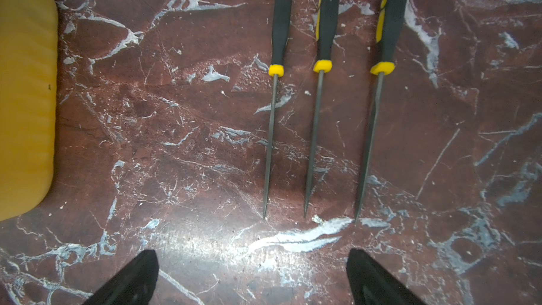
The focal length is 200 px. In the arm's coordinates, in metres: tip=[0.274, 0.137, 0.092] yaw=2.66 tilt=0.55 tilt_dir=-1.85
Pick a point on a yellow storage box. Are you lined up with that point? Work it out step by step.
Yellow storage box: at (19, 102)
Where the gripper would land: (264, 215)
Gap right in the picture ≈ -0.204 m
Gap up in the picture ≈ 0.088 m
Picture right, in the arm's axes = (cos(yaw), sin(yaw)) = (cos(2.66), sin(2.66)) = (-0.886, 0.463)
Picture up, in the arm's axes = (-sin(yaw), cos(yaw)) = (-0.463, -0.886)
Move = gap right × picture right + gap up × picture up = -0.204 × (-0.886, 0.463) + 0.088 × (-0.463, -0.886) = (0.140, -0.172) m
Target = tip + move = (0.274, 0.137) + (0.140, -0.172) = (0.414, -0.035) m
Distance to move = √(0.140² + (-0.172)²) = 0.222 m
Lined up (within 0.02 m)? 0.222 ≥ 0.02, so no
